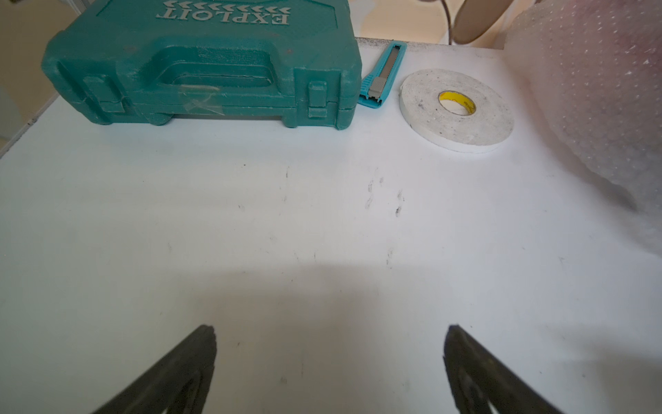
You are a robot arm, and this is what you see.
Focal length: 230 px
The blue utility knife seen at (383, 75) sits 0.268 m from the camera.
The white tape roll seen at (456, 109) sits 0.264 m from the camera.
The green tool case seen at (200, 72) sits 0.210 m from the camera.
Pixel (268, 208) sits 0.180 m from the camera.
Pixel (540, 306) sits 0.156 m from the camera.
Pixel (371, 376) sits 0.130 m from the camera.
